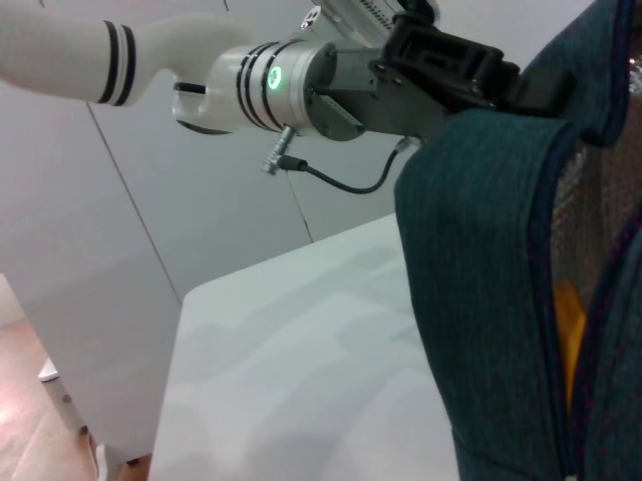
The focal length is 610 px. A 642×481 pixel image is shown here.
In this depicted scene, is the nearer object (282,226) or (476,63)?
(476,63)

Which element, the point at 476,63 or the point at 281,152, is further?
the point at 281,152

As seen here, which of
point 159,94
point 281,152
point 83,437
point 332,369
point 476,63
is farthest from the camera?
point 83,437

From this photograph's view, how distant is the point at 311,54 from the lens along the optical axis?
0.350m

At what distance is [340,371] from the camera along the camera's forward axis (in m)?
0.454

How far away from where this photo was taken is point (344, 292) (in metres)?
0.585

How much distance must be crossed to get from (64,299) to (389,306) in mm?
1265

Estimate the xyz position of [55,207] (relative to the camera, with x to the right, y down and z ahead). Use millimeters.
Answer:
(-665, -86, 1496)

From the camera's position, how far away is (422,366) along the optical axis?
0.427 metres

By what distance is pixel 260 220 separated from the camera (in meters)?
1.576

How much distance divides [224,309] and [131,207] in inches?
38.76

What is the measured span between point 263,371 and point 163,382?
1275 mm

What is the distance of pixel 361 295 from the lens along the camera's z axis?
1.857 feet

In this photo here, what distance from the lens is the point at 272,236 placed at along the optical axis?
1.590 m

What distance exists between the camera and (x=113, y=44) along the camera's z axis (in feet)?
1.418

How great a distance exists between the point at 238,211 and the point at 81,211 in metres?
0.380

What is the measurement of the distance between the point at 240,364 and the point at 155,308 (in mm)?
1161

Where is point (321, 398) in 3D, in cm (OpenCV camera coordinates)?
(-0.5, 10.9, 42.6)

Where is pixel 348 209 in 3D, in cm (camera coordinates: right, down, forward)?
(5.3, -8.7, 157.8)

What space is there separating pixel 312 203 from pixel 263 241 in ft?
0.534

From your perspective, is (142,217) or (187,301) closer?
(187,301)

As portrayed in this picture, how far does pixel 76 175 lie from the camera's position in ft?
4.879

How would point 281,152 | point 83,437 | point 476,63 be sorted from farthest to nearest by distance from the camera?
point 83,437, point 281,152, point 476,63
